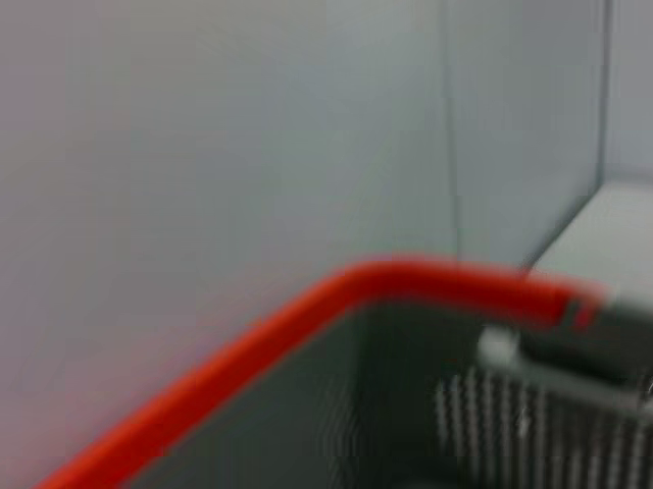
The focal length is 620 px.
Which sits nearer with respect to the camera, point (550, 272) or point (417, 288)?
point (417, 288)

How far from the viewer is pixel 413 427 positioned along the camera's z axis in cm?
40.2

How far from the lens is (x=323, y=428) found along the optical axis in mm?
368

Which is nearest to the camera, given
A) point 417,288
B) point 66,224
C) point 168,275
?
point 66,224

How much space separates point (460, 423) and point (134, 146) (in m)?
0.255

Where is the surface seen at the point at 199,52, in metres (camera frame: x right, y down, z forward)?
(-0.056, -0.092, 0.291)

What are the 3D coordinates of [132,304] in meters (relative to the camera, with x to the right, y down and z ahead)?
(-0.087, 0.026, 0.291)

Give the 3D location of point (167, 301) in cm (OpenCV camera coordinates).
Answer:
(-7.5, 2.6, 30.5)

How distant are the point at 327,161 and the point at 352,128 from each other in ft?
0.099

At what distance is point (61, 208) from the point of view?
10.07 inches

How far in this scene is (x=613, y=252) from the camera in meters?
0.657

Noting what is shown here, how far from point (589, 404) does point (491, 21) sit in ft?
1.027

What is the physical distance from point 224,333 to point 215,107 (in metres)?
0.121

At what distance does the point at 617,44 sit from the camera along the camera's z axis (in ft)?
2.358

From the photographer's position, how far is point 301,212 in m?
0.368

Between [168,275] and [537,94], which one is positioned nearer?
[168,275]

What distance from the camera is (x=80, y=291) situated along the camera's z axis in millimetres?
269

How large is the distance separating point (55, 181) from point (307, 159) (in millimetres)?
151

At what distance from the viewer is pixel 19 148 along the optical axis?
0.782 feet

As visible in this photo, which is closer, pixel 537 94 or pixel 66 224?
pixel 66 224

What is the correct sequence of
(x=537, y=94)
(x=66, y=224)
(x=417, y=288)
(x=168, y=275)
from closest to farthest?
(x=66, y=224) → (x=168, y=275) → (x=417, y=288) → (x=537, y=94)

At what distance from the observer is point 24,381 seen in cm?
25.9
